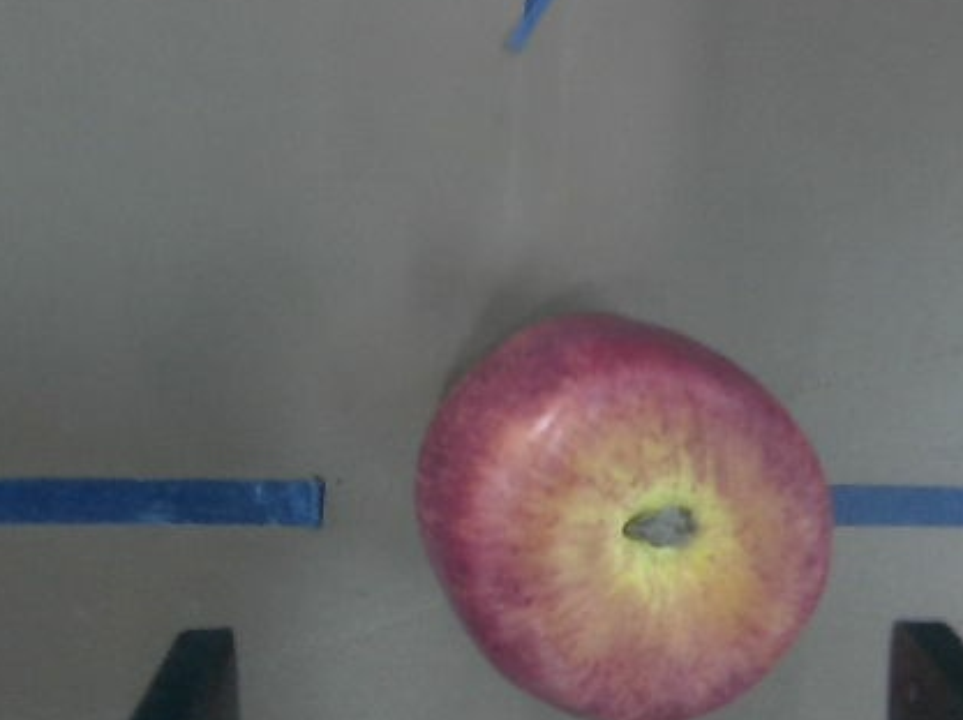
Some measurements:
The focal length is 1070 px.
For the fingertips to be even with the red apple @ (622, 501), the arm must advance three centimetres.
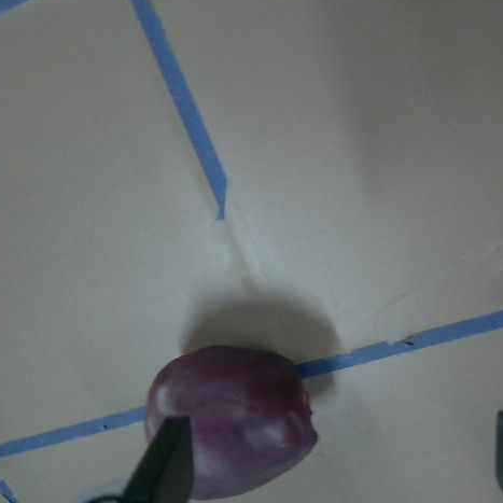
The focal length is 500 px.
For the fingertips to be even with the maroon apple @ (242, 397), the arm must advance eight centimetres.
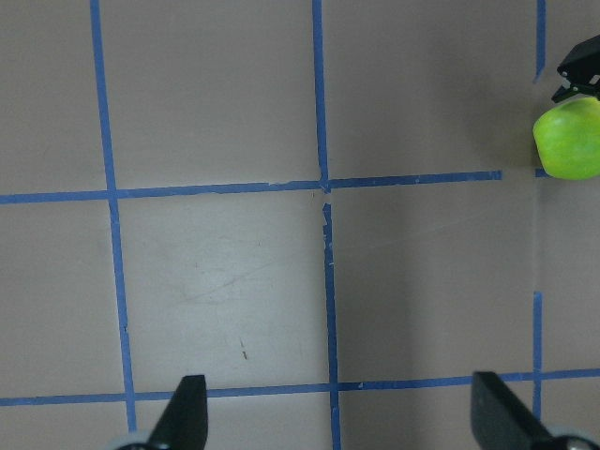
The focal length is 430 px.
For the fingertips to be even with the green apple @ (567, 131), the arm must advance twenty-nine centimetres.
